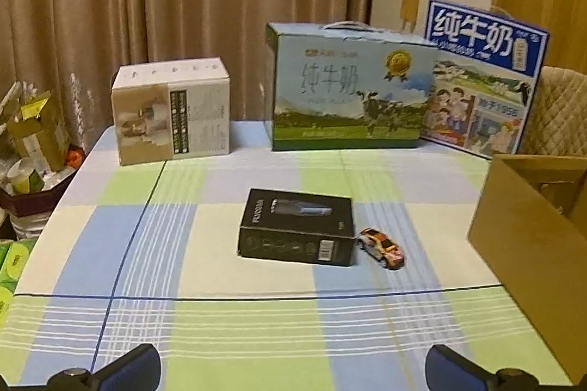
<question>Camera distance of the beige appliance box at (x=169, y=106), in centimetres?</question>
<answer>56.5</answer>
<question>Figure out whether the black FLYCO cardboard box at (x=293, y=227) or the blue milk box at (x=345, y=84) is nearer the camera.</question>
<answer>black FLYCO cardboard box</answer>
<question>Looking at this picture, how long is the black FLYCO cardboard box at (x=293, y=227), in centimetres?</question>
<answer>12.3</answer>
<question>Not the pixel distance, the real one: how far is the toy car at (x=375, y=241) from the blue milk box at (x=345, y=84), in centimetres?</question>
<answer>29.2</answer>
